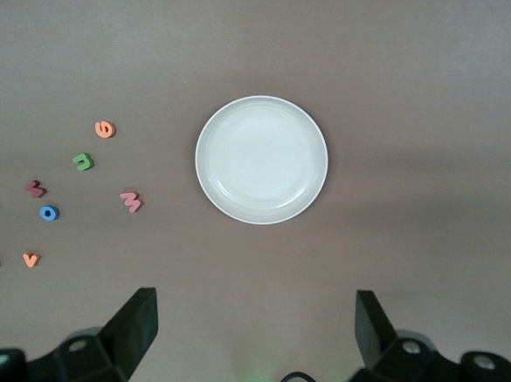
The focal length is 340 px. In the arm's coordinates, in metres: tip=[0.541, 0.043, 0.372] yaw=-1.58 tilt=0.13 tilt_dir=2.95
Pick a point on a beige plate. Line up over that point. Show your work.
Beige plate: pixel (260, 160)
Going straight down, the gripper lands at: (277, 156)
Gap right in the image ≈ -0.026 m
Gap up in the image ≈ -0.007 m
Image right, in the arm's axes = (cos(yaw), sin(yaw)) = (cos(-1.58), sin(-1.58)) = (-0.009, -1.000)
Image up, in the arm's axes = (-sin(yaw), cos(yaw)) = (1.000, -0.009)
Move = gap right × image right + gap up × image up = -0.026 × (-0.009, -1.000) + (-0.007) × (1.000, -0.009) = (-0.007, 0.026) m
Goal = tip + move = (0.541, 0.043) + (-0.007, 0.026) = (0.534, 0.069) m
Length of the move = √((-0.007)² + 0.026²) = 0.027 m
Lined up to begin with (within 0.02 m)? 0.027 ≥ 0.02, so no
